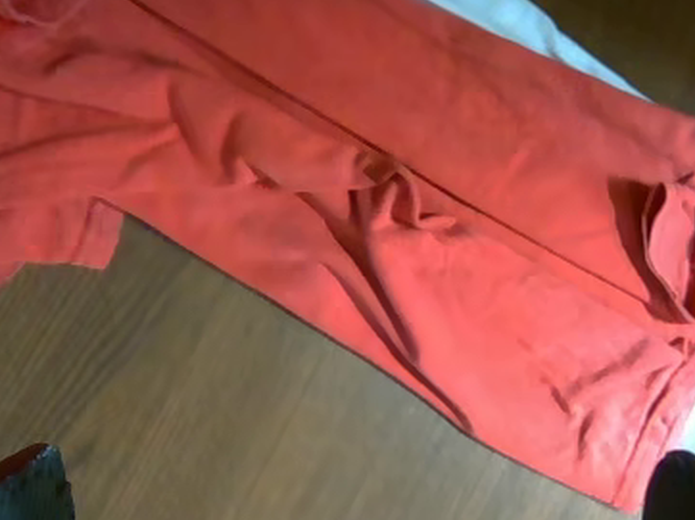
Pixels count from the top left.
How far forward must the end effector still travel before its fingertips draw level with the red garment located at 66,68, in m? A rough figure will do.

Projected onto the approach axis, the distance from the fingertips to the red garment located at 66,68 comes to 0.21 meters.

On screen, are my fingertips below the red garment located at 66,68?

Yes.

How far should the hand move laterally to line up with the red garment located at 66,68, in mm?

In the left-right direction, the red garment located at 66,68 is displaced from the claw by 129 millimeters to the left.

